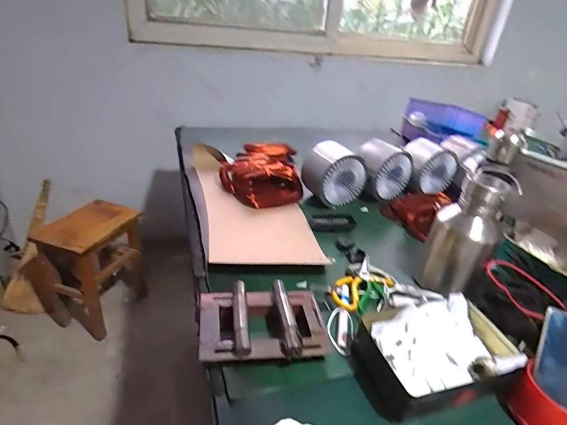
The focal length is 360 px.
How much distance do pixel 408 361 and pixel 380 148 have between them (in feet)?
2.25

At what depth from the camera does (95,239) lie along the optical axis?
4.324ft

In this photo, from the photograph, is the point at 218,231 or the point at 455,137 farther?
the point at 455,137

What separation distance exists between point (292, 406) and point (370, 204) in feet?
2.31

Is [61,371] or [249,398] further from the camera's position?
[61,371]

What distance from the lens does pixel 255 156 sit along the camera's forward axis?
121.8 centimetres

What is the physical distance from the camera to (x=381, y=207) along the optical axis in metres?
1.10

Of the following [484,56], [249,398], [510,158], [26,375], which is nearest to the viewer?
[249,398]

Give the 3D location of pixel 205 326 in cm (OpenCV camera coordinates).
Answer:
(-12.2, 17.8, 56.9)

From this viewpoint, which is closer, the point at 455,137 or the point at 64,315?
the point at 455,137

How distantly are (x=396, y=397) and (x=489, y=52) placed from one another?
98.98 inches

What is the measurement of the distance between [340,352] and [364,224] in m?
0.53

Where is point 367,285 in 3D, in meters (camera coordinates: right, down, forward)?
(0.166, 0.143, 0.714)

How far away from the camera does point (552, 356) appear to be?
54.0 centimetres

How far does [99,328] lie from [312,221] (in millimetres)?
1083

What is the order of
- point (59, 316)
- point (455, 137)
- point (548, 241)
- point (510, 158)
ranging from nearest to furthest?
point (510, 158) < point (548, 241) < point (455, 137) < point (59, 316)

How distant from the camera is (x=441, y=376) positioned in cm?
52.8

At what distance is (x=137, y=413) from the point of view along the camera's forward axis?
1262mm

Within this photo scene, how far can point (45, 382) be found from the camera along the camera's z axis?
4.486 ft

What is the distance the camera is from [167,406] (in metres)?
1.27

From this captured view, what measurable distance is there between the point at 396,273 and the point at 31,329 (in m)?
1.50

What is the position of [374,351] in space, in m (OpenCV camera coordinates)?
(0.145, 0.222, 0.579)

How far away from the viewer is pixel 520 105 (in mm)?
2340
